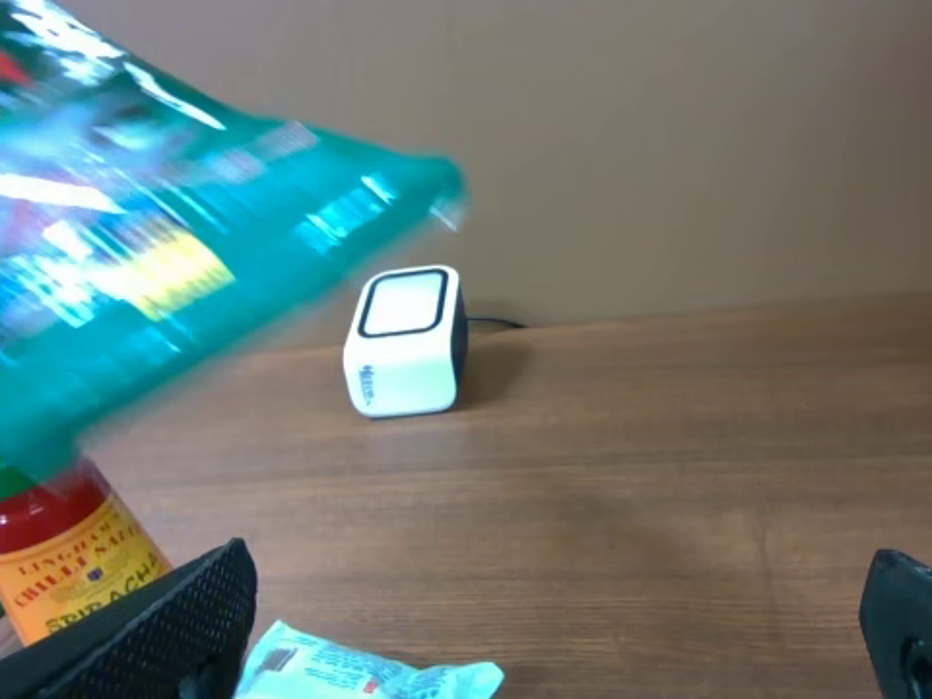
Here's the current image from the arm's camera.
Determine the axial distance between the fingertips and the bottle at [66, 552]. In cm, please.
About 10.9 cm
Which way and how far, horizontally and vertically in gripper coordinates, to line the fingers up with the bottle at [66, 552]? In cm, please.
18.7 cm left, 9.7 cm down
